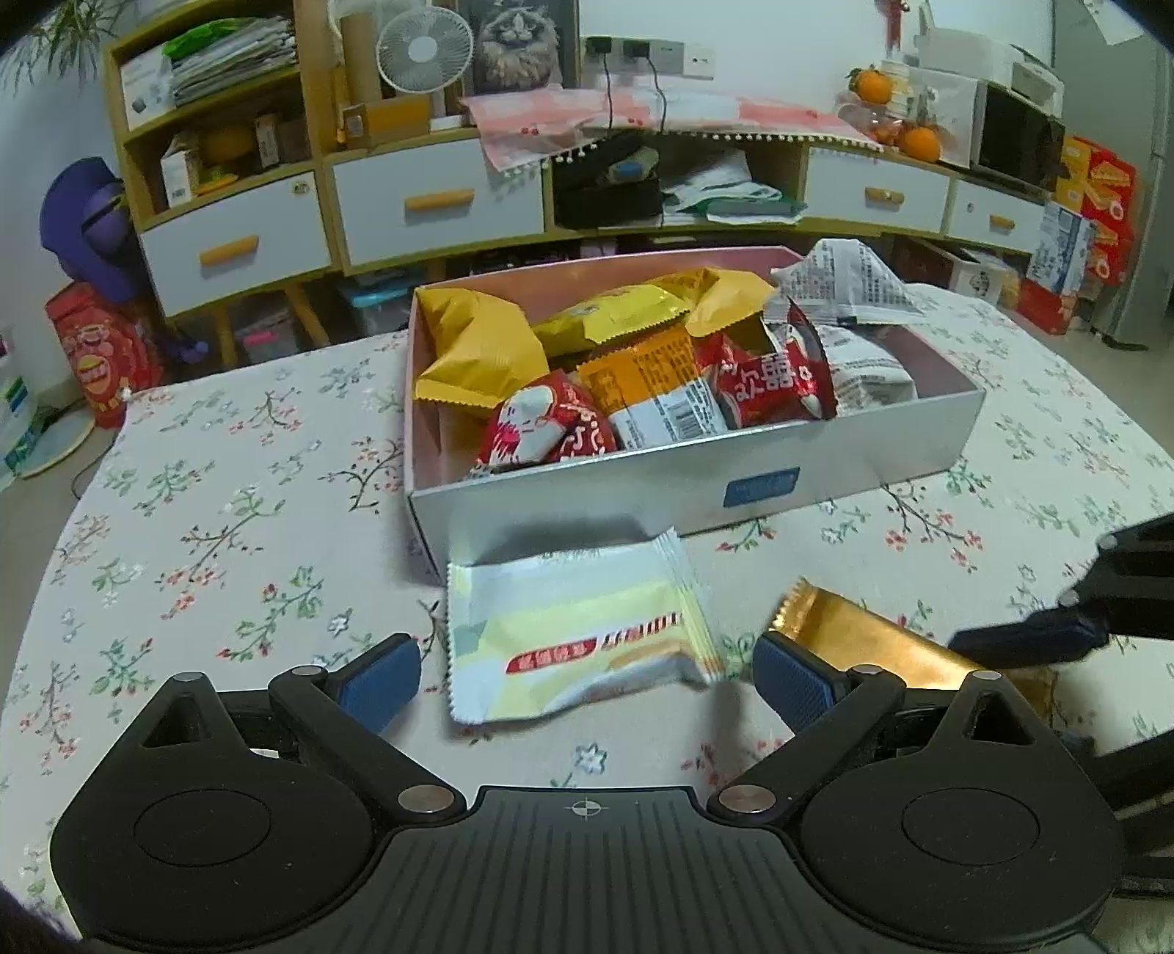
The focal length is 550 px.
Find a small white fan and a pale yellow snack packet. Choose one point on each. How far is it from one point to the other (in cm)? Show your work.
Small white fan: at (425, 48), depth ≈ 70.1 cm
Pale yellow snack packet: at (548, 634), depth ≈ 16.8 cm
Gap in the image plane ≈ 91.9 cm
Depth gap = 70.1 - 16.8 = 53.3 cm
Total distance = √(gap in the image plane² + depth gap²) = √(91.9² + 53.3²) = 106.2 cm
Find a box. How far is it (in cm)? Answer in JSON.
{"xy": [947, 266], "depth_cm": 115.1}
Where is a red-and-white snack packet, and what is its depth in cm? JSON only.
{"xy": [789, 382], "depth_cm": 18.5}
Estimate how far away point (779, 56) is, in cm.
94.6
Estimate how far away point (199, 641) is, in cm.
17.6
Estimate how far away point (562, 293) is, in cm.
32.7
